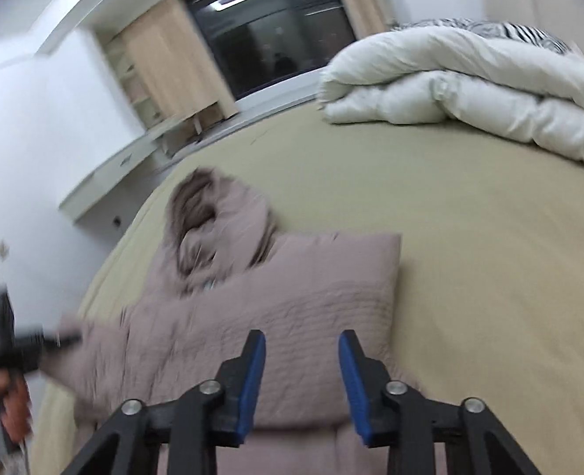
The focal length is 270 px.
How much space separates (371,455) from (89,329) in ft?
1.126

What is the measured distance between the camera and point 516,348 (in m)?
0.141

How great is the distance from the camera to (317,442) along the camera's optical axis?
0.454ft

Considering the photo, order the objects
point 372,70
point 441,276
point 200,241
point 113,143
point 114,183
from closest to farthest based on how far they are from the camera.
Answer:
point 441,276 → point 200,241 → point 372,70 → point 114,183 → point 113,143

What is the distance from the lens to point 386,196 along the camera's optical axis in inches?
15.34

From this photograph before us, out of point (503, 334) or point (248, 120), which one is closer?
point (503, 334)

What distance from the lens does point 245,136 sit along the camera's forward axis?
1.138m

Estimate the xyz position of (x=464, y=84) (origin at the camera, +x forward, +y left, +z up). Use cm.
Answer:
(40.0, -33.9, 32.1)

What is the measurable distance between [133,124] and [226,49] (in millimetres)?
1179

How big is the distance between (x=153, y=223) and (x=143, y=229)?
4.2 centimetres

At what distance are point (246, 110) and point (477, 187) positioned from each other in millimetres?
2568

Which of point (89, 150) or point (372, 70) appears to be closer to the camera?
point (372, 70)

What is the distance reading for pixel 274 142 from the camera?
859mm

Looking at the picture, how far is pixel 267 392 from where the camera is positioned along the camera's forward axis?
0.165 m

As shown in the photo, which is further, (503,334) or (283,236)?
(283,236)

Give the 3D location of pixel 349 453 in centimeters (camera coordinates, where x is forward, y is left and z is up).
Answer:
(12.4, -3.5, -13.1)

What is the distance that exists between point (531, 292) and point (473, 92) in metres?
0.427

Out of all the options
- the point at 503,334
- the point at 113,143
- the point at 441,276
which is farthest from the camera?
the point at 113,143

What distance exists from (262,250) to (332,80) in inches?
24.63

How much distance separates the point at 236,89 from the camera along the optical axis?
2446 millimetres

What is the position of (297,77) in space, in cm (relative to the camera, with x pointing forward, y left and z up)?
(232.5, -4.5, 157.2)

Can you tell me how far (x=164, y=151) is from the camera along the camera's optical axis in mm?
2029

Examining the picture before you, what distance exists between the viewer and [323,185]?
0.493 m
